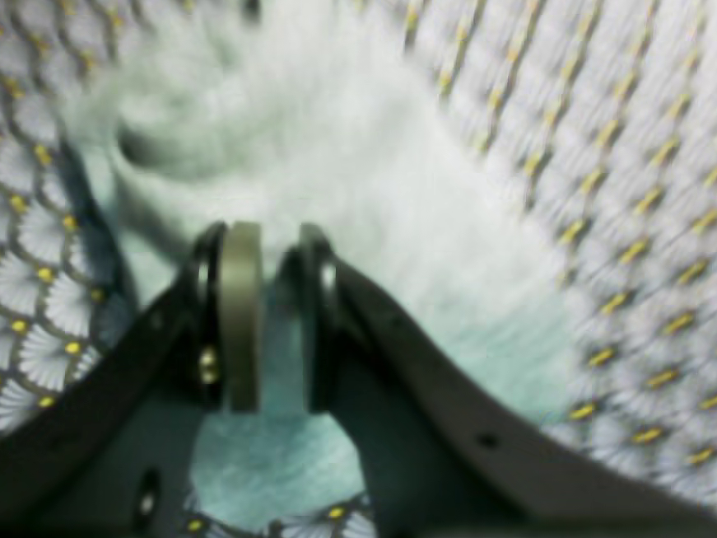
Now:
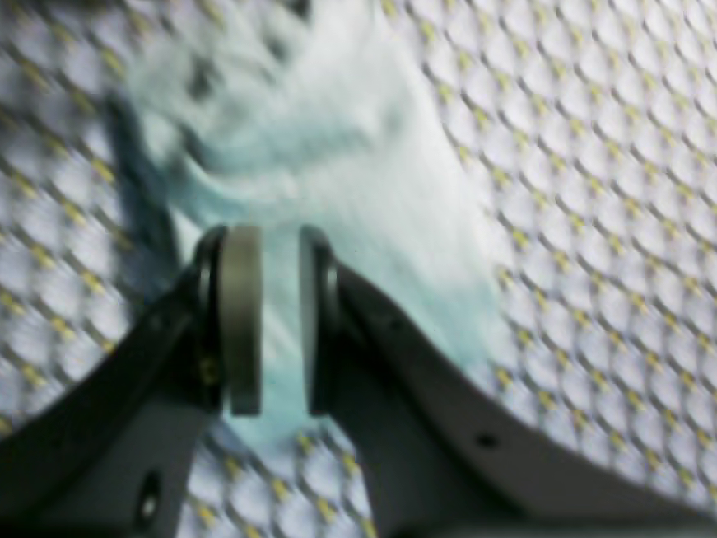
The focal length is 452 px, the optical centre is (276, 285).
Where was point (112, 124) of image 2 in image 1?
[67, 171]
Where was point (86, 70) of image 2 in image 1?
[35, 118]
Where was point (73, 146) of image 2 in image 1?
[29, 200]
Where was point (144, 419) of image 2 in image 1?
on the gripper
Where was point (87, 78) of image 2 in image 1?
[36, 127]
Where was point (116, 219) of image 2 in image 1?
[80, 272]
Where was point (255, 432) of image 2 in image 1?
[255, 495]
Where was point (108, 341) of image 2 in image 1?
hidden
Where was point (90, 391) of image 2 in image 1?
on the gripper
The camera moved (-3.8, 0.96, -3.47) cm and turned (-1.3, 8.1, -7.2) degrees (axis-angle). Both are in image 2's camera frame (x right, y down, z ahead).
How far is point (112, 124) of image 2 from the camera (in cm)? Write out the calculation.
Match in image 1: (67, 171)
Lens distortion: small
Corrected for the turn = (67, 171) rotated by (1.3, -8.1, 7.2) degrees = (0, 119)
Shift in x = 0 - 112 = -112 px
Pixels from centre = 0 - 276 = -276 px
Depth = (focal length × move right - pixels from centre × move ahead) / shift = (452 × (-3.8) - (-276) × (-3.47)) / (-112) = (-1717.6 - 957.72) / (-112) = -2675.32 / (-112) = 23.9 cm
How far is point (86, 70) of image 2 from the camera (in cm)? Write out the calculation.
Match in image 1: (35, 118)
Lens distortion: small
Corrected for the turn = (35, 118) rotated by (1.3, -8.1, 7.2) degrees = (-30, 54)
Shift in x = -30 - 86 = -116 px
Pixels from centre = -30 - 276 = -306 px
Depth = (focal length × move right - pixels from centre × move ahead) / shift = (452 × (-3.8) - (-306) × (-3.47)) / (-116) = (-1717.6 - 1061.82) / (-116) = -2779.42 / (-116) = 24.0 cm
